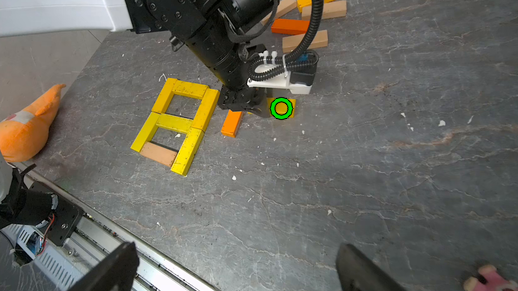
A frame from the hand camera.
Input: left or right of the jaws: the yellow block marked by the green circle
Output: right
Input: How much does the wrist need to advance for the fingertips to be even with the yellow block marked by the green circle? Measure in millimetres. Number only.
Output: 300
